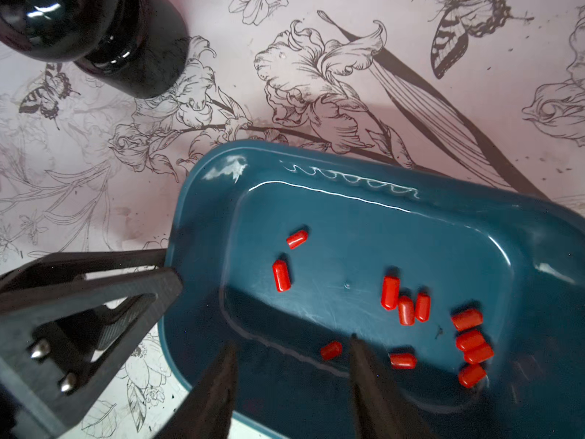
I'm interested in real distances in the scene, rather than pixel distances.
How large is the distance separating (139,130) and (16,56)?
0.645 feet

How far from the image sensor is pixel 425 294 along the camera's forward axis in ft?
0.603

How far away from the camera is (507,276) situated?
0.559 ft

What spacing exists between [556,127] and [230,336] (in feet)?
0.921

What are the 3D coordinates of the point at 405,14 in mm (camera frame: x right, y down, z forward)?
(87, -148, 186)

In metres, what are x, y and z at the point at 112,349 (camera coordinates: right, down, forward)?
(-0.095, 0.064, 0.132)

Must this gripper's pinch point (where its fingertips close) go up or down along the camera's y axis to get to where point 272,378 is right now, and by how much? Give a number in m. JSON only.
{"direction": "down", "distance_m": 0.060}

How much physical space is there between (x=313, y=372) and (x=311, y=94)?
21.1 centimetres

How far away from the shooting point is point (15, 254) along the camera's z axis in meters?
0.300

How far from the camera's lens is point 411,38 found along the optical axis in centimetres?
18.6

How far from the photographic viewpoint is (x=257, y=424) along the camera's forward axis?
0.507 feet

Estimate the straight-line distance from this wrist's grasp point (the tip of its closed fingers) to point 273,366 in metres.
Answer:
0.114

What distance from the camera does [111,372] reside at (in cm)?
13.0

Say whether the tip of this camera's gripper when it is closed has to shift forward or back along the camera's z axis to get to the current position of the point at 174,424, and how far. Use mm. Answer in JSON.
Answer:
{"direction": "back", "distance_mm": 35}

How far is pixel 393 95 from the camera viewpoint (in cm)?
19.1

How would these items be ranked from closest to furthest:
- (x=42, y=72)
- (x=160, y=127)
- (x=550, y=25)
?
(x=550, y=25) → (x=160, y=127) → (x=42, y=72)

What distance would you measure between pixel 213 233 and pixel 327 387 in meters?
0.140

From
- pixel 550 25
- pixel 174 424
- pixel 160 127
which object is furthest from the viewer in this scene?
pixel 160 127

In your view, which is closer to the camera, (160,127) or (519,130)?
(519,130)

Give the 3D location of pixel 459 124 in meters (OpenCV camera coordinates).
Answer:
(0.124, -0.066, 0.181)

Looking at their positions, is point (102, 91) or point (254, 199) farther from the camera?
point (102, 91)

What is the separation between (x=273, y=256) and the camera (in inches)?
8.23

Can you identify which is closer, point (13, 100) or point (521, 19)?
point (521, 19)

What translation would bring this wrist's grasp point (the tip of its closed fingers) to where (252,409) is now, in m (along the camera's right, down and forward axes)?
(-0.027, 0.065, 0.064)

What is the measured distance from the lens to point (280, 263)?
0.204m

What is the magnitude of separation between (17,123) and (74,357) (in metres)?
0.325

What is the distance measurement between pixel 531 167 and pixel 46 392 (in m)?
0.301
